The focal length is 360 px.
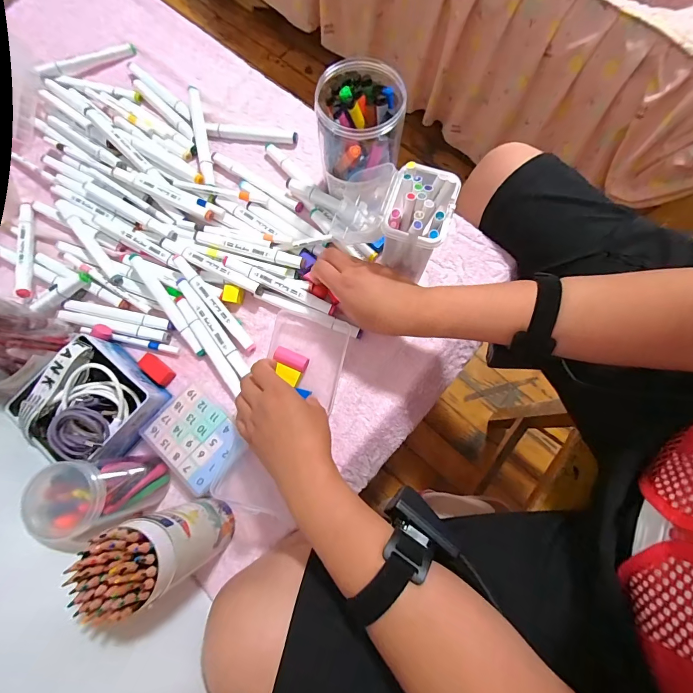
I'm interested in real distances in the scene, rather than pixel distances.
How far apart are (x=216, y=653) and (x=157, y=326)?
1.163 feet

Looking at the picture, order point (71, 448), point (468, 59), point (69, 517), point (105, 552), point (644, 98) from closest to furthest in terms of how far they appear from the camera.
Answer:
point (105, 552) < point (69, 517) < point (71, 448) < point (644, 98) < point (468, 59)

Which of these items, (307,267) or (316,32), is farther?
(316,32)

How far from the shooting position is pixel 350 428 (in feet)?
1.44

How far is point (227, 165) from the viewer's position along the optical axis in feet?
1.72

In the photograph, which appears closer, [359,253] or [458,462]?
[359,253]

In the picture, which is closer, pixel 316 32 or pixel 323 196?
pixel 323 196

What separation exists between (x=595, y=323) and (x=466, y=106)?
32.79 inches

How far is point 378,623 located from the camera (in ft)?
0.88

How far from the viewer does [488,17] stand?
2.452 ft

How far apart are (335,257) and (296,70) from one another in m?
1.08

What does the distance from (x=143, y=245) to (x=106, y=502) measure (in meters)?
0.32

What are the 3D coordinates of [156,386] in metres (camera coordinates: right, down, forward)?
(-0.233, 0.049, 0.445)

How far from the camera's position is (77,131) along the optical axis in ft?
1.72

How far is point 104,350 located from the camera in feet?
1.38

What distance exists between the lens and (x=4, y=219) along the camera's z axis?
20.08 inches

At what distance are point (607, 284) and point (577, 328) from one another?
4.4 centimetres

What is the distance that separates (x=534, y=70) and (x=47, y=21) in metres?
0.89

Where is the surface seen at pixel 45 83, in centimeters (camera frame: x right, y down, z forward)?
(-45.5, -39.8, 54.9)

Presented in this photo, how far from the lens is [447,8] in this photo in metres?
0.79

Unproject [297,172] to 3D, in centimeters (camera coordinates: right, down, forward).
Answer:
(-6.9, -24.6, 51.6)

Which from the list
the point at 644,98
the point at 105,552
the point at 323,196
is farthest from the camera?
the point at 644,98

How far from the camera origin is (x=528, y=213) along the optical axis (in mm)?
445
